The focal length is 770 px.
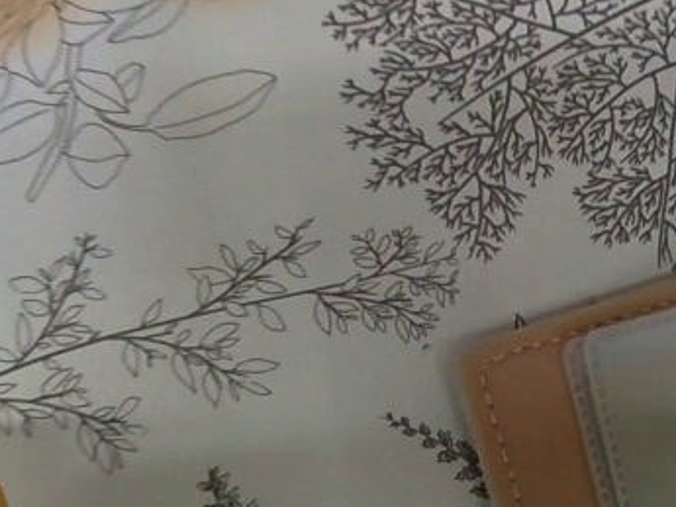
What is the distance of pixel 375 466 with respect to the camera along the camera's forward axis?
0.390ft

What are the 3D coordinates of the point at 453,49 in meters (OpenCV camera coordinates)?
(0.018, -0.032, 0.120)

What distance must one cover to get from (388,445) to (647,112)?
0.07m

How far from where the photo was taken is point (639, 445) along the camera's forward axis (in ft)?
0.40

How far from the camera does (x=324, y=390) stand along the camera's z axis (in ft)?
0.39

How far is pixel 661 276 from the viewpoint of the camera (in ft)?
0.40

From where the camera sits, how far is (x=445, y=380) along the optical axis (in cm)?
11.9

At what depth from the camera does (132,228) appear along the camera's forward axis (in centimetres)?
11.7

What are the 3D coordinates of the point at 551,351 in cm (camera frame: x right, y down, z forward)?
(3.4, 1.5, 12.0)

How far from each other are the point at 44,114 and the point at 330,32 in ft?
0.15

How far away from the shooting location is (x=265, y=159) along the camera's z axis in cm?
11.8

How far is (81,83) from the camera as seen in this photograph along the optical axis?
11.7 centimetres

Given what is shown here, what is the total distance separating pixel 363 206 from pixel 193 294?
2.9cm

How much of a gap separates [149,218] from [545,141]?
0.207 ft

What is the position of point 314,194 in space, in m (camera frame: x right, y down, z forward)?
(-0.004, -0.009, 0.119)

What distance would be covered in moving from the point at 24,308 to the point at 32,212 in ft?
0.05

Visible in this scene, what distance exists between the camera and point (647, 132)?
0.396ft

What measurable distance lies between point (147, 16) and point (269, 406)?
63mm
